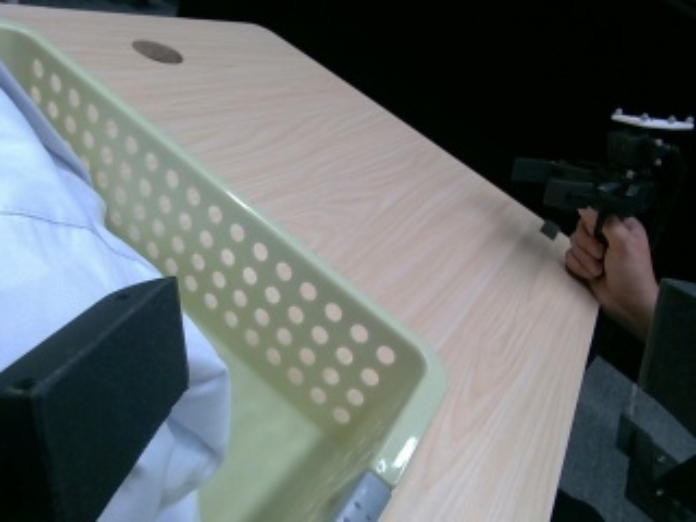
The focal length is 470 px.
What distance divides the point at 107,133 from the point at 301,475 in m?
0.198

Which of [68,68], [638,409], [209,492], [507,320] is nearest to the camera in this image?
[209,492]

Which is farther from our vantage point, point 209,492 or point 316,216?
point 316,216

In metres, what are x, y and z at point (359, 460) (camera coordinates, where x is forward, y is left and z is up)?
(0.167, -0.004, -0.071)

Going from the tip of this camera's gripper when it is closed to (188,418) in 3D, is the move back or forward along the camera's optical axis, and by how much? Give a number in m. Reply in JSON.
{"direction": "forward", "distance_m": 0.050}

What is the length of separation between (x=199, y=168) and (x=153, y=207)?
40 millimetres

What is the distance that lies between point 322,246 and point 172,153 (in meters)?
0.153

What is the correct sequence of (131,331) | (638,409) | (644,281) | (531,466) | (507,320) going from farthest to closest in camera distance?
(638,409), (644,281), (507,320), (531,466), (131,331)

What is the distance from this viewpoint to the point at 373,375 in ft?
0.692

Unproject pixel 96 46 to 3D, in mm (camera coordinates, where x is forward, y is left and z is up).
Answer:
(460, 239, 205)

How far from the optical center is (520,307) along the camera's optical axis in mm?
410

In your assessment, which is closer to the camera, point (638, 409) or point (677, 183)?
point (677, 183)

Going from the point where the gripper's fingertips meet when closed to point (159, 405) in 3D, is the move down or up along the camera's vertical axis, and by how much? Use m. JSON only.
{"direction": "down", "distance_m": 0.018}

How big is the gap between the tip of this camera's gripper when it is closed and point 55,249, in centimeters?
9.2

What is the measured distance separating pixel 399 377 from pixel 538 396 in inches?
7.01

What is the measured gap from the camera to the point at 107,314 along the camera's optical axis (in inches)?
2.91

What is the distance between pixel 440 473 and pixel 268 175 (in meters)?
0.274

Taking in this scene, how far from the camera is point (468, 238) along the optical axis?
46.9 centimetres

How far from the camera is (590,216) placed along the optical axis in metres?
0.463

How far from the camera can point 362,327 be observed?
206 mm

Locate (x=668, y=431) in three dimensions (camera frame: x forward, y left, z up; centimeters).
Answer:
(154.5, -109.6, -58.3)

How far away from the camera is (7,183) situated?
0.123m

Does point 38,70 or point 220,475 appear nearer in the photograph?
point 220,475

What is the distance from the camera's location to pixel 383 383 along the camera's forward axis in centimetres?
20.9

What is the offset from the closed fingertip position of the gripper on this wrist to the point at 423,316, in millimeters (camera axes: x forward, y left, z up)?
(235, -40, -34)

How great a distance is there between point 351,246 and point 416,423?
225mm

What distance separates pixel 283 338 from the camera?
0.761 ft
